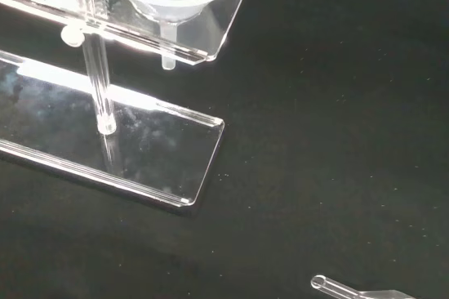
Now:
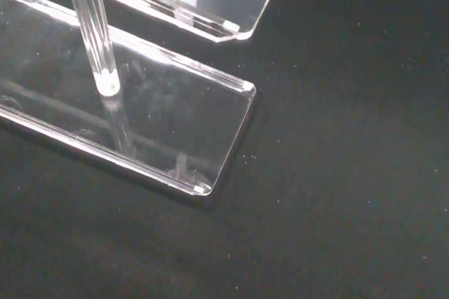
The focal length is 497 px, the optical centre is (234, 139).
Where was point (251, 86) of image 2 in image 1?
[221, 121]
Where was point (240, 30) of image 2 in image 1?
[208, 54]
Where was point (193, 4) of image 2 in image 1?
[174, 41]
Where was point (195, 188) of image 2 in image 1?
[181, 200]
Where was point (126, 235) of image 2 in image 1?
[128, 240]
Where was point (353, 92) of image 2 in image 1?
[301, 122]
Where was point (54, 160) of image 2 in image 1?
[65, 187]
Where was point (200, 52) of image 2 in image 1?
[178, 99]
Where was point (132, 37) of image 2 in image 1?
[123, 91]
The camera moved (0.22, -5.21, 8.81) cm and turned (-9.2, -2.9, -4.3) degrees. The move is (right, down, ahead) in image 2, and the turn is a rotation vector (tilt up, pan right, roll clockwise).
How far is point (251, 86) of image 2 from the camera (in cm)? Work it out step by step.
In image 1: (221, 121)
Lens distortion: small
Without the rotation = (221, 121) rotated by (9.2, 2.9, 4.3) degrees = (251, 40)
Shift in y = 40 − 86 = -46 px
Pixels from centre = 40 − 139 = -99 px
Depth = (focal length × move down − pixels from centre × move ahead) / shift = (497 × (-5.21) − (-99) × 8.81) / (-46) = (-2589.37 − (-872.19)) / (-46) = -1717.18 / (-46) = 37.3 cm
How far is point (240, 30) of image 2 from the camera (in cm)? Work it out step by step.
In image 1: (208, 54)
Lens distortion: small
Without the rotation = (208, 54) rotated by (9.2, 2.9, 4.3) degrees = (242, -32)
Shift in y = -32 − 30 = -62 px
Pixels from centre = -32 − 139 = -171 px
Depth = (focal length × move down − pixels from centre × move ahead) / shift = (497 × (-5.21) − (-171) × 8.81) / (-62) = (-2589.37 − (-1506.51)) / (-62) = -1082.86 / (-62) = 17.5 cm
